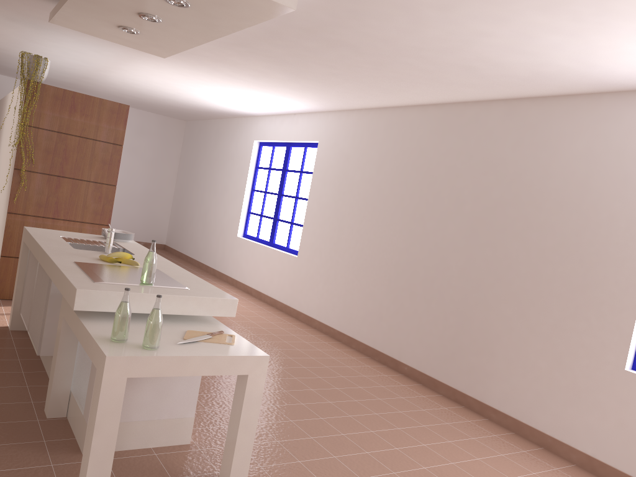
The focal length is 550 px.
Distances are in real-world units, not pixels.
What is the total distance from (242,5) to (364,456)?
103 inches

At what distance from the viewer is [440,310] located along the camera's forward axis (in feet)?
15.7

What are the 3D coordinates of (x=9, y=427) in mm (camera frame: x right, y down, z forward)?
(-1548, 944, 2759)

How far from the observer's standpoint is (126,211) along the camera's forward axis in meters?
10.2

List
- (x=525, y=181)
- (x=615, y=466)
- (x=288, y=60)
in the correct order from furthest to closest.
(x=288, y=60) > (x=525, y=181) > (x=615, y=466)

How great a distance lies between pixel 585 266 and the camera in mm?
3766

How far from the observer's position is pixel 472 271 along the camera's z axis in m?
4.55

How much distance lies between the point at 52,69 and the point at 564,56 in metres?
6.52

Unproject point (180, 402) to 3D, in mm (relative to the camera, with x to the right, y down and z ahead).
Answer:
(-716, 856, 2869)

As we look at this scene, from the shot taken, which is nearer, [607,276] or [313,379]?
[607,276]

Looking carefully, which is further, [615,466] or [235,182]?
[235,182]

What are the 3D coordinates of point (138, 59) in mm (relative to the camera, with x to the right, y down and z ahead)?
(-1816, -1816, 5583)

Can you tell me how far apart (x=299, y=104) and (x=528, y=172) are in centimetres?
308

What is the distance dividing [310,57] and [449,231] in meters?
1.88

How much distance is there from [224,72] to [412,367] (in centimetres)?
335

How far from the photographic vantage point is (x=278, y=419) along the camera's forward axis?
3.48 m

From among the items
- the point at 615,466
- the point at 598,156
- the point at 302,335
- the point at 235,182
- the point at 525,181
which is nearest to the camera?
the point at 615,466

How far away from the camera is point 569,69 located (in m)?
3.46

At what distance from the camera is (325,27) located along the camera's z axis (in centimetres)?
352

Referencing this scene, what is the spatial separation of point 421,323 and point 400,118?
2.03 meters

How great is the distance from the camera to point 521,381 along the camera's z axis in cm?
406

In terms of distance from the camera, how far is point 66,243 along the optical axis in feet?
12.5

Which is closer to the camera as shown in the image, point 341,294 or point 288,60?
point 288,60
